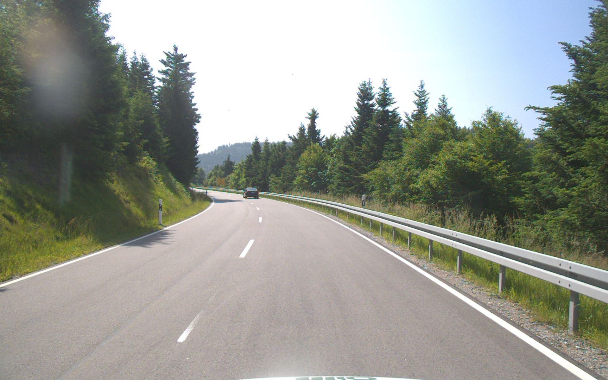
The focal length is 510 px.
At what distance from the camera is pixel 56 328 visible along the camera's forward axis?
5.66m

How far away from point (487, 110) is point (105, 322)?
2839 centimetres

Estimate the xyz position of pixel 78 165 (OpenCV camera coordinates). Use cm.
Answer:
(-1052, -95, 2337)

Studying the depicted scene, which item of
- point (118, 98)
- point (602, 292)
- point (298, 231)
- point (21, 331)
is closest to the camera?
point (602, 292)

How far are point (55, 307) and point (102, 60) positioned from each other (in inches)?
673

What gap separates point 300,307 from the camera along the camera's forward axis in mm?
6627

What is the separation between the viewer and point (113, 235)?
1667cm

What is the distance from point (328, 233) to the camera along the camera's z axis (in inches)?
703

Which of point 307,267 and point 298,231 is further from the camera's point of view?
point 298,231

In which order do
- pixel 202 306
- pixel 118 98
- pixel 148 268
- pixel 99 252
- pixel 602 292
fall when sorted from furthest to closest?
pixel 118 98
pixel 99 252
pixel 148 268
pixel 202 306
pixel 602 292

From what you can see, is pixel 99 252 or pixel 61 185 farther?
pixel 61 185

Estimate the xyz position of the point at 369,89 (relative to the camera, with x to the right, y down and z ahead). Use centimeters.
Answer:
(701, -1080, 5954)

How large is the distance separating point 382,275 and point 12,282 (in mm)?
6415

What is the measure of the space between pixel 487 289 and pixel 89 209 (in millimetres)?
16115

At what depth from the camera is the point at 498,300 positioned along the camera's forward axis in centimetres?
732

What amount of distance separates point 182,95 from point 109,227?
48064mm

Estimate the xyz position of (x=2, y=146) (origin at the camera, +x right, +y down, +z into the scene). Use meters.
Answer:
(-10.57, -1.32, 17.63)

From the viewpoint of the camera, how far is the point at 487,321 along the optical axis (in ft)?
19.9

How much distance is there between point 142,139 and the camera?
4955 cm

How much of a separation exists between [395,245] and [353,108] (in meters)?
47.1

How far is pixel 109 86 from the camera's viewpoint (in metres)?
22.0

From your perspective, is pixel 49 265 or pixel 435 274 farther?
pixel 49 265

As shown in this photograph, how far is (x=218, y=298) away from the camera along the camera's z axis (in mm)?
7159
